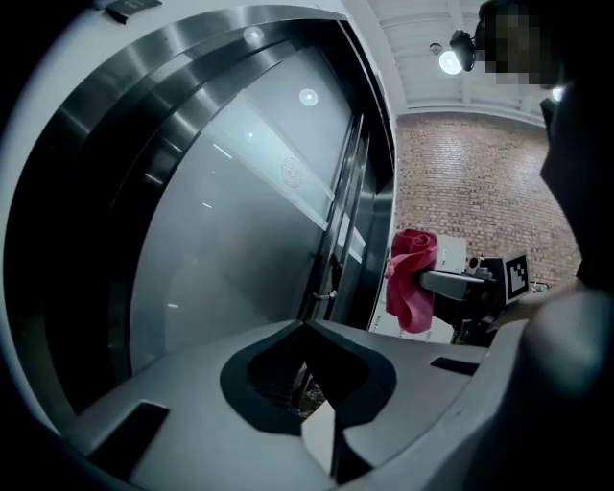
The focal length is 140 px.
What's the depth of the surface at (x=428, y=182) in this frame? 1.894 m
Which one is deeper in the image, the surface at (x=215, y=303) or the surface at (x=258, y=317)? the surface at (x=258, y=317)
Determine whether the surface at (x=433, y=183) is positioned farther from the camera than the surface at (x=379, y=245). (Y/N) Y
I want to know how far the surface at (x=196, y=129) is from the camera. 0.256 m
